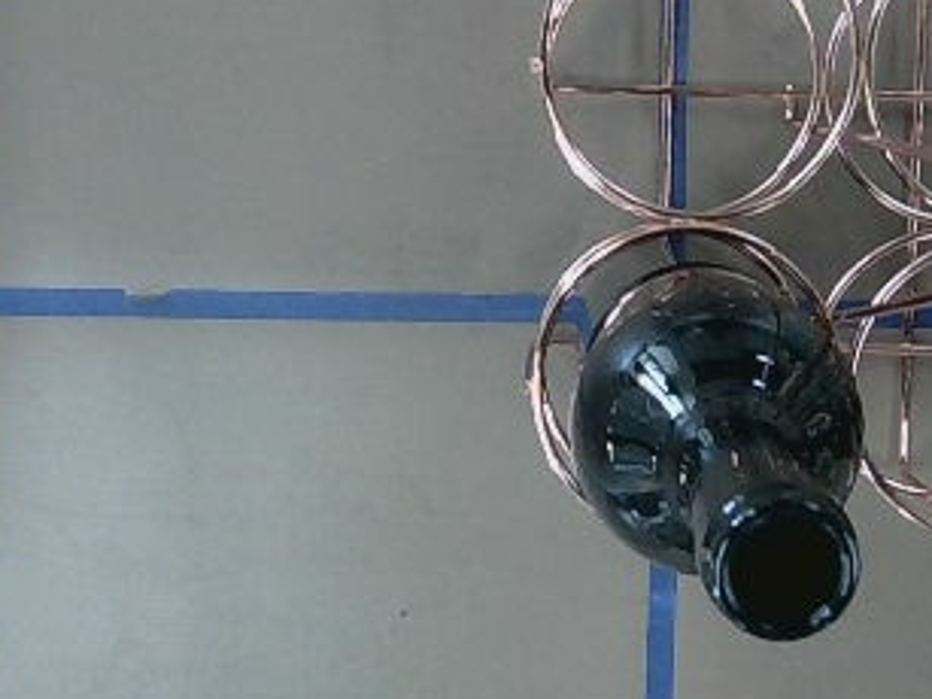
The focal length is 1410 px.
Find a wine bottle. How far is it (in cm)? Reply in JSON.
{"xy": [717, 414], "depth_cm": 31.7}
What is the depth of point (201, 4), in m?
0.483
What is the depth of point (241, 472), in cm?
49.9
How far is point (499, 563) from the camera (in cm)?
50.5
